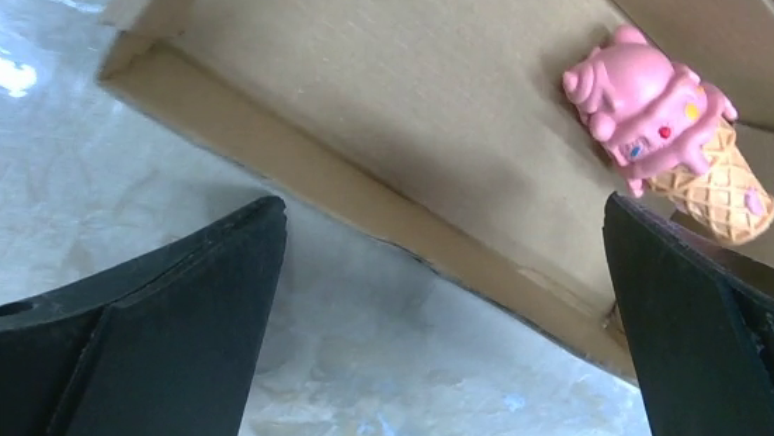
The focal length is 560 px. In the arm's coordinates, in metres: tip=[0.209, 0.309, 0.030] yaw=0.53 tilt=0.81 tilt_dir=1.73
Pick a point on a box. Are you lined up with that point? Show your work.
Box: pixel (358, 13)
Going straight down, the gripper lands at: (419, 193)
Error right in the picture ≈ -0.018 m
Error up in the picture ≈ 0.052 m
Picture right, in the arm's axes = (cos(yaw), sin(yaw)) = (cos(0.53), sin(0.53)) = (0.863, 0.506)
Picture up, in the arm's axes = (-sin(yaw), cos(yaw)) = (-0.506, 0.863)
Move = error right × picture right + error up × picture up = -0.018 × (0.863, 0.506) + 0.052 × (-0.506, 0.863) = (-0.042, 0.036) m
New position = tip + move = (0.209, 0.309) + (-0.042, 0.036) = (0.167, 0.345) m
Length of the move = √((-0.042)² + 0.036²) = 0.055 m
Lined up (within 0.02 m)? 0.055 ≥ 0.02, so no
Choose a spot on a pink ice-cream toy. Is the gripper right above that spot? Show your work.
Pink ice-cream toy: pixel (646, 106)
Going straight down, the gripper lands at: (419, 193)
Error right in the picture ≈ 0.058 m
Error up in the picture ≈ 0.026 m
Picture right, in the arm's axes = (cos(yaw), sin(yaw)) = (cos(0.53), sin(0.53)) = (0.863, 0.506)
Picture up, in the arm's axes = (-sin(yaw), cos(yaw)) = (-0.506, 0.863)
Move = error right × picture right + error up × picture up = 0.058 × (0.863, 0.506) + 0.026 × (-0.506, 0.863) = (0.037, 0.052) m
New position = tip + move = (0.209, 0.309) + (0.037, 0.052) = (0.246, 0.361) m
Length of the move = √(0.037² + 0.052²) = 0.064 m
Lined up (within 0.02 m)? 0.064 ≥ 0.02, so no
